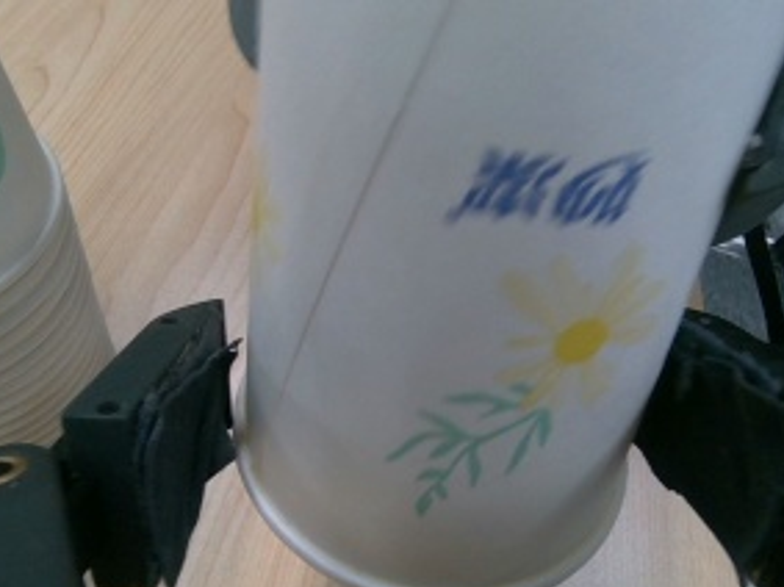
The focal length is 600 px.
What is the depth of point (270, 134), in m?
0.064
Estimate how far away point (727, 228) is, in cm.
6.5
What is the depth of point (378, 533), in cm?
8.0
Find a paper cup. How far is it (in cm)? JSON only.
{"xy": [508, 142], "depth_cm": 5.2}
